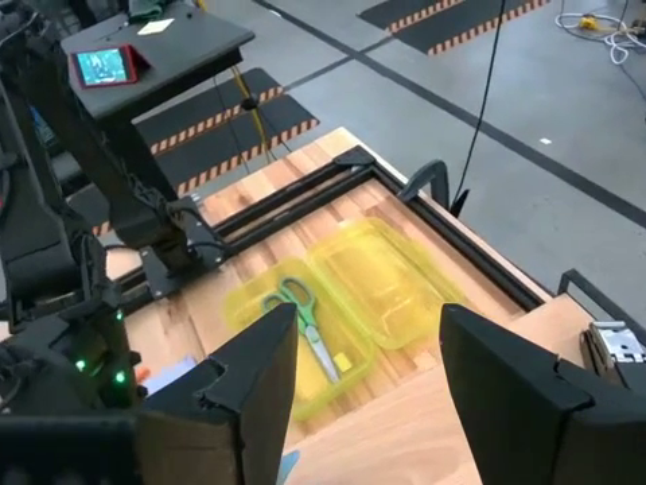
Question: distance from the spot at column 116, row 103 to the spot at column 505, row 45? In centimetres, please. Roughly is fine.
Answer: 252 cm

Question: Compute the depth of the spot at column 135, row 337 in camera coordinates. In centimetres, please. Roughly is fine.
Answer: 67 cm

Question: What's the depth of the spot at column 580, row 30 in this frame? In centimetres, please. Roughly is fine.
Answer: 261 cm

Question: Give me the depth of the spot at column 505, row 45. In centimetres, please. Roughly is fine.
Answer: 268 cm

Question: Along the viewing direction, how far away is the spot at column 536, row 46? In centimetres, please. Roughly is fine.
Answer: 260 cm

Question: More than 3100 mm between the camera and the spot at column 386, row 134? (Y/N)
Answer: N

